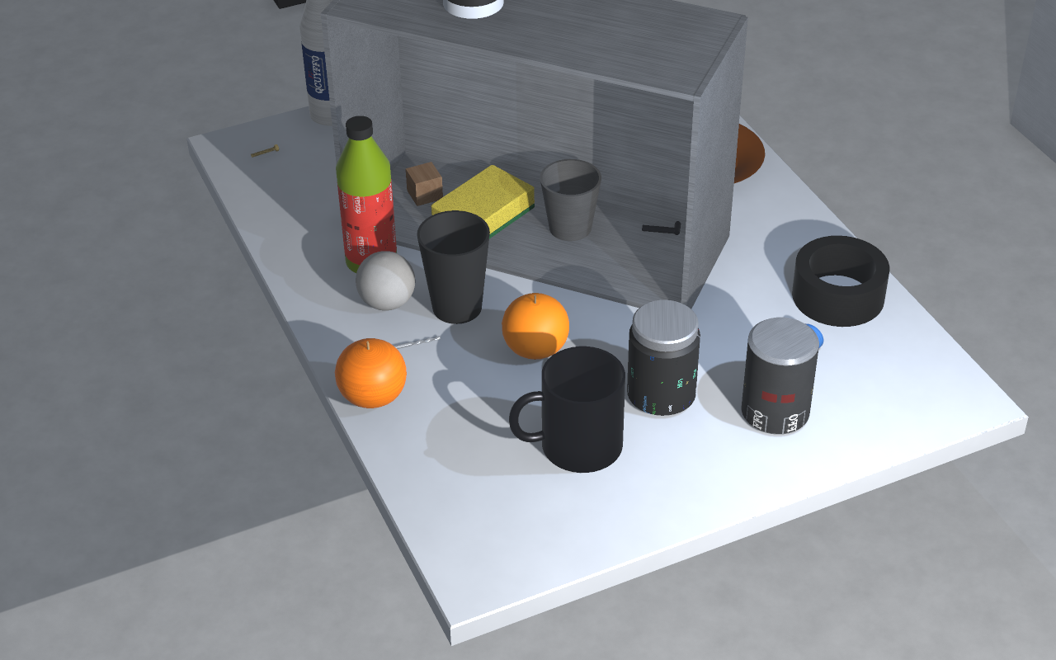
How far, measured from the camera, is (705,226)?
1.993m

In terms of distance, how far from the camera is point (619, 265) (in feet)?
6.835

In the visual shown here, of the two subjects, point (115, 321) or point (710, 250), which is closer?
point (710, 250)

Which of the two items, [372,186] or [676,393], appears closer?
[676,393]

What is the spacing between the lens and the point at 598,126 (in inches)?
82.81

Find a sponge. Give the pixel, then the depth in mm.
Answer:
(490, 198), 2129 mm

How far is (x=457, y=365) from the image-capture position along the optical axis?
1.967m

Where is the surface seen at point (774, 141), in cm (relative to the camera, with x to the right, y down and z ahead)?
(53.1, -40.6, 377.4)

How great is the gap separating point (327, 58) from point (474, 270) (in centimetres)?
29.3

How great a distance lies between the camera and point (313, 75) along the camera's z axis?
89.17 inches

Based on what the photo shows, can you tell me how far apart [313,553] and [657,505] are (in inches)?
48.71

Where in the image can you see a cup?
[454,263]

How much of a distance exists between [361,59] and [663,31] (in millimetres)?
374

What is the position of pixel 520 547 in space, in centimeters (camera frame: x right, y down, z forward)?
(-0.8, 21.9, 176.7)

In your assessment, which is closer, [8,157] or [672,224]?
[672,224]

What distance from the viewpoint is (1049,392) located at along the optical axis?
125.63 inches

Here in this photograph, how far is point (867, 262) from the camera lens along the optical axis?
80.23 inches

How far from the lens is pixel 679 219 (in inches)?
84.50

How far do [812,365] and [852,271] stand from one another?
0.275 meters
